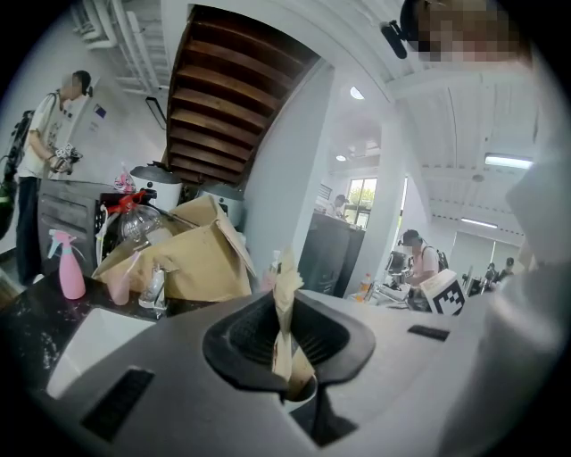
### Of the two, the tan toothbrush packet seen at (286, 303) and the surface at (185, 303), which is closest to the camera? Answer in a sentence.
Looking at the tan toothbrush packet seen at (286, 303) and the surface at (185, 303), what sits nearer the lens is the tan toothbrush packet seen at (286, 303).

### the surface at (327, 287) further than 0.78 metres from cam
Yes.

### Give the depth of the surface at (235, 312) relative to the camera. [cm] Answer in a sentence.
The distance between the lens and the surface at (235, 312) is 6.0 centimetres.

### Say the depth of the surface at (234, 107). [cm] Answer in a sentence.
From the lens, the surface at (234, 107) is about 123.5 centimetres away.

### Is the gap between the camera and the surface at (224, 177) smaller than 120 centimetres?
No.

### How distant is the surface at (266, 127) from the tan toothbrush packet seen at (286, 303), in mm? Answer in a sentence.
The surface at (266, 127) lies at a distance from the tan toothbrush packet seen at (286, 303) of about 1965 millimetres.

